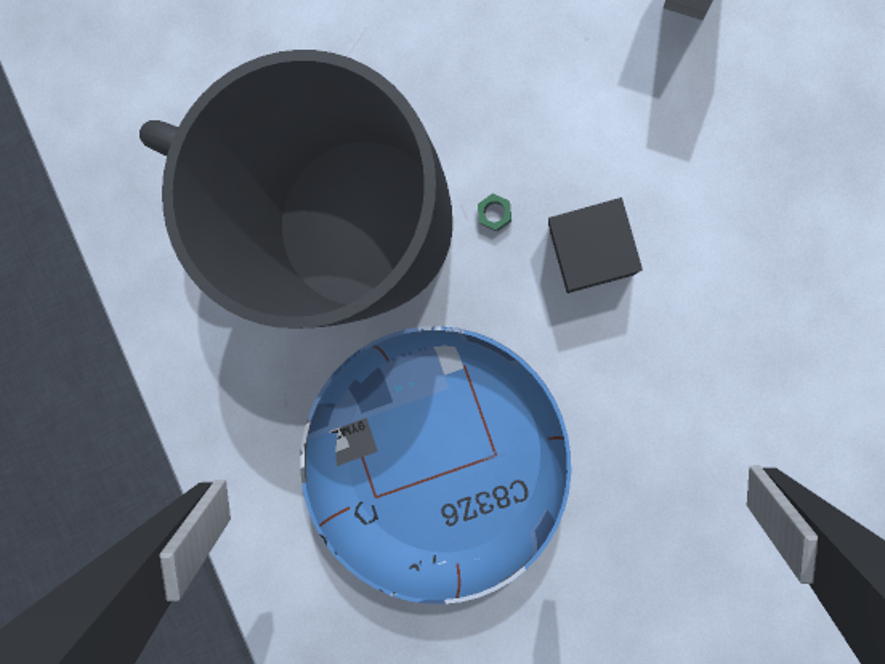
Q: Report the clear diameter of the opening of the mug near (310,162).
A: 7.8 centimeters.
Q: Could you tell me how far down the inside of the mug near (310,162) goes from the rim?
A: 7.3 centimeters.
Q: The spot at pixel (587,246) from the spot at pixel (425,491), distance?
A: 11.6 centimeters.
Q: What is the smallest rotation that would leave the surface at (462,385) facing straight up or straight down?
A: 0 deg.
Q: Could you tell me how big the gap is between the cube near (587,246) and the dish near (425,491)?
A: 3.0 centimeters.
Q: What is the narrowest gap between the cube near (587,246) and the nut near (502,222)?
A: 1.5 centimeters.
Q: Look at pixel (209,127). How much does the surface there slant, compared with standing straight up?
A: 1 deg.
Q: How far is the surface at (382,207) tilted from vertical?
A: 90 deg.
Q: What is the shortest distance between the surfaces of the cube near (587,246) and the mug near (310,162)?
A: 3.6 centimeters.
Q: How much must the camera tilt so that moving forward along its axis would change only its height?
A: 9 deg.
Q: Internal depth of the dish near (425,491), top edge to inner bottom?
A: 2.1 centimeters.
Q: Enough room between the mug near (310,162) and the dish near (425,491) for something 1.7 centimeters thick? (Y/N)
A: N.
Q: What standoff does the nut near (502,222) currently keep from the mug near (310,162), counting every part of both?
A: 1.0 centimeters.
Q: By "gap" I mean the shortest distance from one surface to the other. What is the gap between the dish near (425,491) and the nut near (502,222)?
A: 4.3 centimeters.
